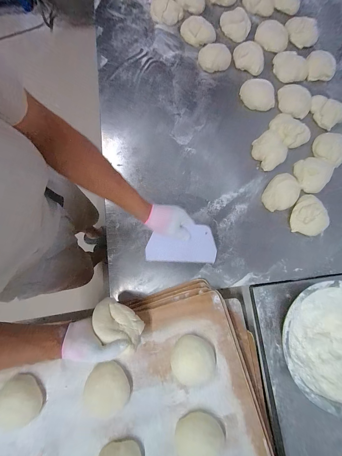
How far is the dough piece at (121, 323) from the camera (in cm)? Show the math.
Endpoints: (92, 324), (144, 324)
Actual size ~ 11.4 cm
Size in pixels = 144 - 92 = 52 px
Focal length ~ 200 px
Distance = focal length * actual size / size in pixels = 200 * 11.4 / 52 = 43.8 cm
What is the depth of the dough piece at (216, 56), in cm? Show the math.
Endpoints: (197, 58), (231, 58)
Actual size ~ 12.2 cm
Size in pixels = 231 - 197 = 34 px
Distance = focal length * actual size / size in pixels = 200 * 12.2 / 34 = 71.8 cm
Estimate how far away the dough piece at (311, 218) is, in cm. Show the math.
Endpoints: (309, 194), (309, 236)
Actual size ~ 12.7 cm
Size in pixels = 236 - 194 = 42 px
Distance = focal length * actual size / size in pixels = 200 * 12.7 / 42 = 60.5 cm
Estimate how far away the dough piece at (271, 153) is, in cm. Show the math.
Endpoints: (258, 137), (279, 164)
Actual size ~ 11.3 cm
Size in pixels = sqrt((279 - 258)**2 + (164 - 137)**2) = 34 px
Distance = focal length * actual size / size in pixels = 200 * 11.3 / 34 = 66.5 cm
